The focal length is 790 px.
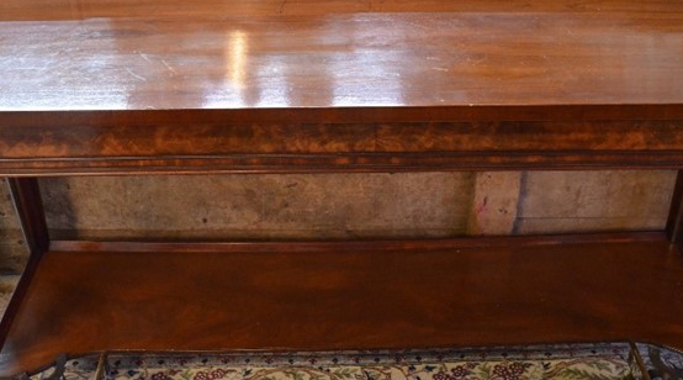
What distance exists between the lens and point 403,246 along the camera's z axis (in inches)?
79.0

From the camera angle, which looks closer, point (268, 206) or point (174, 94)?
point (174, 94)

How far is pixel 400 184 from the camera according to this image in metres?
2.00

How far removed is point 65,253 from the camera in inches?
78.3

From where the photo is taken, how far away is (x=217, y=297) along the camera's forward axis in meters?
1.85

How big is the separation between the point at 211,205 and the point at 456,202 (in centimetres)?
63

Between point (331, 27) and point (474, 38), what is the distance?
0.26 m

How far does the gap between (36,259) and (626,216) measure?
1.51 metres

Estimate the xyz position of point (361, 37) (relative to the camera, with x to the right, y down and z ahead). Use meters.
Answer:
(0.04, -0.27, 1.42)

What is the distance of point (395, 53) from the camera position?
1.36 metres

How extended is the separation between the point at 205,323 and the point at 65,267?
416 millimetres

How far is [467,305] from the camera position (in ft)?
6.02

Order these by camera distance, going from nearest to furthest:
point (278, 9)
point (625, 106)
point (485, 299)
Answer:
1. point (625, 106)
2. point (278, 9)
3. point (485, 299)

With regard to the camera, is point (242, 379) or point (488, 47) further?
point (242, 379)

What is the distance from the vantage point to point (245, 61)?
4.37ft

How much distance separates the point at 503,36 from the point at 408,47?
0.19 m

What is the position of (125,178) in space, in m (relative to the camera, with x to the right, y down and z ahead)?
(-0.53, -0.03, 1.98)

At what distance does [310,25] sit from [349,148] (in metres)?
0.33

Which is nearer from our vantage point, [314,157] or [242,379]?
[314,157]

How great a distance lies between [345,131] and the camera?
1253mm

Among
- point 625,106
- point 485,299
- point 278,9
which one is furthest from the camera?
point 485,299

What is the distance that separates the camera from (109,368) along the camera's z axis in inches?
73.6

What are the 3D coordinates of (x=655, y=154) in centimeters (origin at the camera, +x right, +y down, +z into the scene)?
(52, -6, 129)
